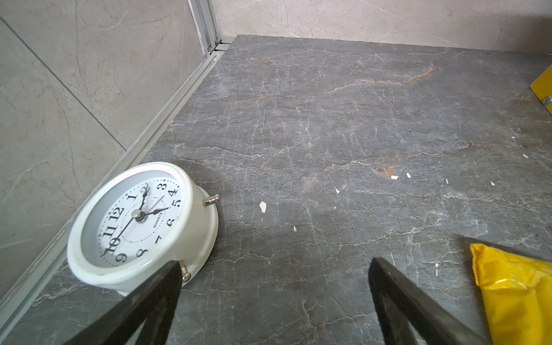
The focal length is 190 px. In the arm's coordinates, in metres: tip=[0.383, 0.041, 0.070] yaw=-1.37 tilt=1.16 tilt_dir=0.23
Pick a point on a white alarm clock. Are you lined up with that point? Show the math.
White alarm clock: at (148, 220)
Going straight down, the gripper lands at: (279, 294)
Offset right in the picture ≈ -0.088 m
Offset up in the picture ≈ 0.037 m
Picture right, in the arm's axes = (cos(yaw), sin(yaw)) = (cos(-1.37), sin(-1.37)) = (0.199, -0.980)
Picture up, in the arm's axes = (-sin(yaw), cos(yaw)) = (0.980, 0.199)
Move = offset right · picture right + offset up · picture up = -0.088 · (0.199, -0.980) + 0.037 · (0.980, 0.199) = (0.019, 0.094) m
Goal = tip + move = (0.383, 0.041) + (0.019, 0.094) = (0.402, 0.135) m
Distance to move = √(0.019² + 0.094²) = 0.096 m
Lined up (within 0.02 m)? 0.096 ≥ 0.02, so no
